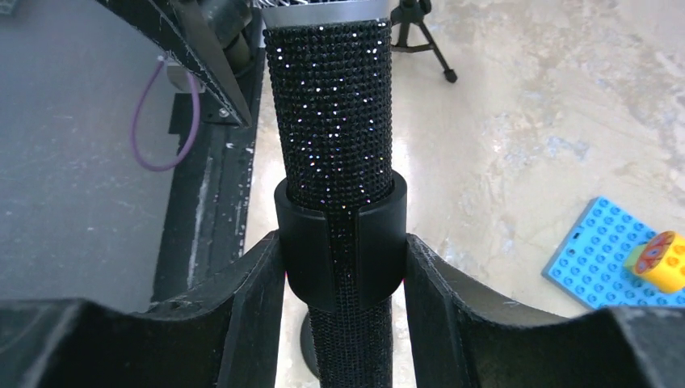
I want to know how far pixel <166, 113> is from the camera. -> About 51.5 centimetres
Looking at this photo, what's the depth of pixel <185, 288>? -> About 45.0 centimetres
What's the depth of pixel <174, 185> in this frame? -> About 48.6 centimetres
